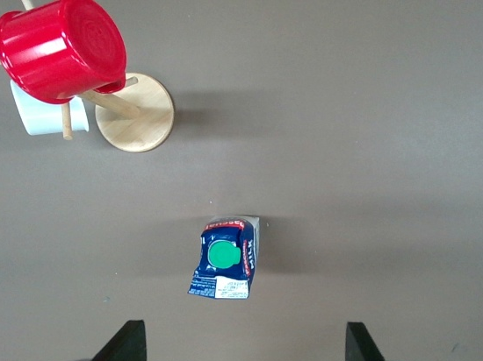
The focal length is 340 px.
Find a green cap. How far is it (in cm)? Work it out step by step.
Location: (224, 254)
Opposite edges: (208, 254), (241, 254)
Span in pixels = 241 - 208 = 33 px
Actual span ≈ 3.6 cm
Distance from the camera = focal length × actual span / span in pixels = 340 × 3.6 / 33 = 37.1 cm
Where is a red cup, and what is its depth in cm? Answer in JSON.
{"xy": [60, 48], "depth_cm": 25.4}
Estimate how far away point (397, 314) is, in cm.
59.7
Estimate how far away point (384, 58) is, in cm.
54.5
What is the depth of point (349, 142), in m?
0.561
